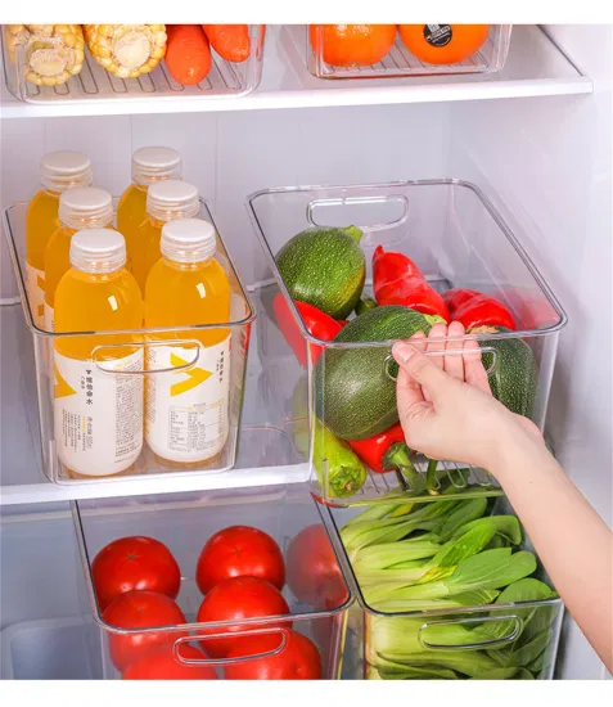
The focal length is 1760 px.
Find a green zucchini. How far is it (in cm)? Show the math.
Location: (364, 373)
Edges: (334, 433), (397, 306)
Size in pixels = √((397 − 334)² + (433 − 306)²) = 142 px
True size ≈ 10.7 cm
Depth = focal length × true size / size in pixels = 1760 × 10.7 / 142 = 132.6 cm
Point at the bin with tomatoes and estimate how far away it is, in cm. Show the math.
Location: (215, 588)
Edges: (84, 567), (348, 603)
Size in pixels = √((348 − 84)² + (603 − 567)²) = 266 px
True size ≈ 23.2 cm
Depth = focal length × true size / size in pixels = 1760 × 23.2 / 266 = 153.5 cm
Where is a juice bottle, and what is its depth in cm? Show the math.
Location: (91, 355)
Edges: (97, 229), (97, 476)
Size in pixels = 476 − 229 = 247 px
True size ≈ 17.8 cm
Depth = focal length × true size / size in pixels = 1760 × 17.8 / 247 = 126.8 cm
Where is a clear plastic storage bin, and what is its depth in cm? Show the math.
Location: (446, 265)
Edges: (323, 496), (451, 180)
Size in pixels = √((451 − 323)² + (496 − 180)²) = 341 px
True size ≈ 28.3 cm
Depth = focal length × true size / size in pixels = 1760 × 28.3 / 341 = 146.1 cm
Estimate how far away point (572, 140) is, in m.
1.363
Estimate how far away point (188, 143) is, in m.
1.557
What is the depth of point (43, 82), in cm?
123.5
